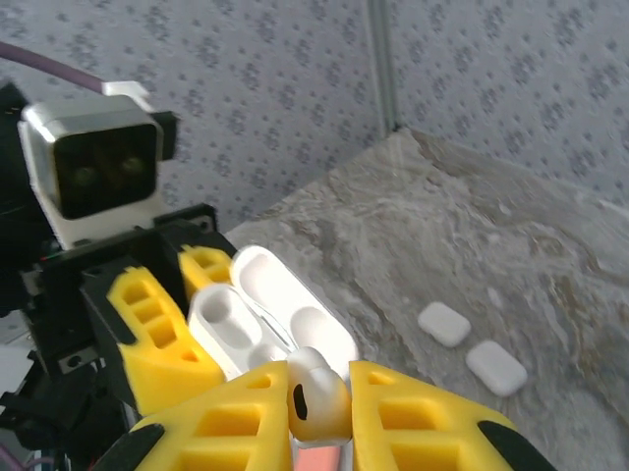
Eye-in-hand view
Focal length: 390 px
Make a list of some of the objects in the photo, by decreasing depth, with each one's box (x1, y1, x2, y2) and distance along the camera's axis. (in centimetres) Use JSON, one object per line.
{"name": "white rounded block", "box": [418, 302, 471, 347], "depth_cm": 46.5}
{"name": "white rounded block", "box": [466, 340, 528, 397], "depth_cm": 41.3}

